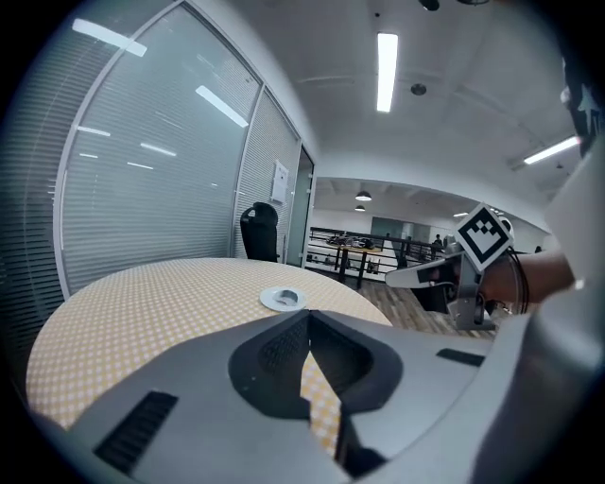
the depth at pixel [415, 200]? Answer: 3.51 meters.
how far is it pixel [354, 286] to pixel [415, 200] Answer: 3.30 meters.
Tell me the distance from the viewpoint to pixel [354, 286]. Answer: 2.39 meters.
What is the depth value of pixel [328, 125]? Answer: 2.69 meters.
